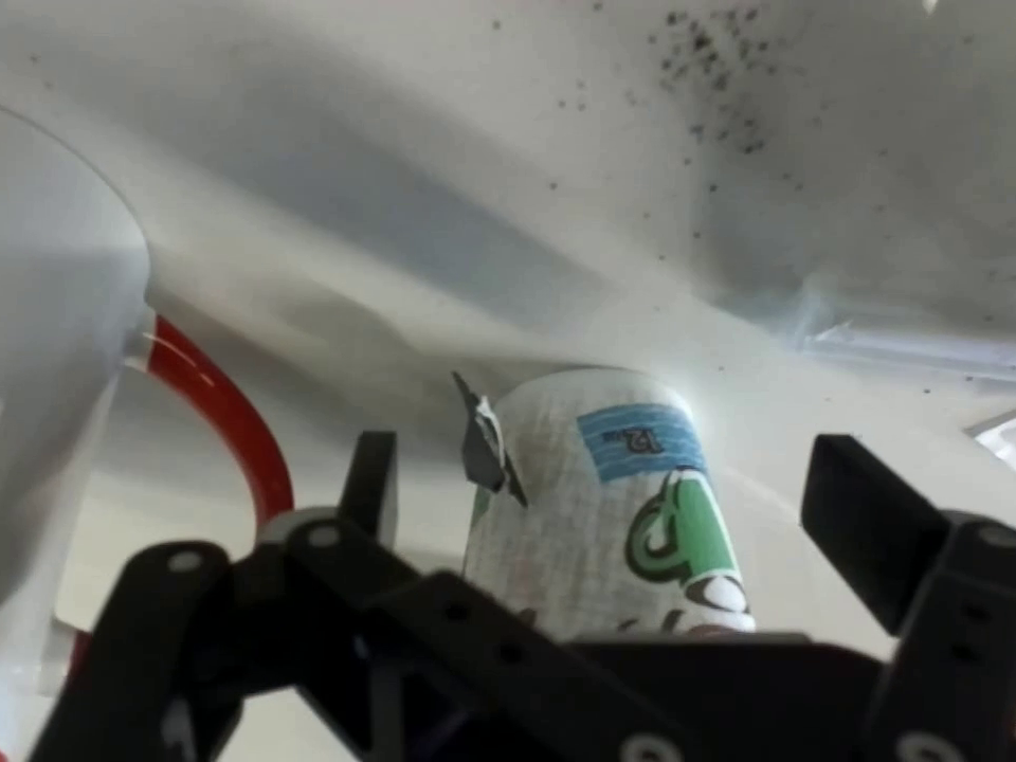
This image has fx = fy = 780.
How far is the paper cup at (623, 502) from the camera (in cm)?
19.2
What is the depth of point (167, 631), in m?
0.093
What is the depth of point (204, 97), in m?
0.146
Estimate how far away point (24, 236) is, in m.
0.140
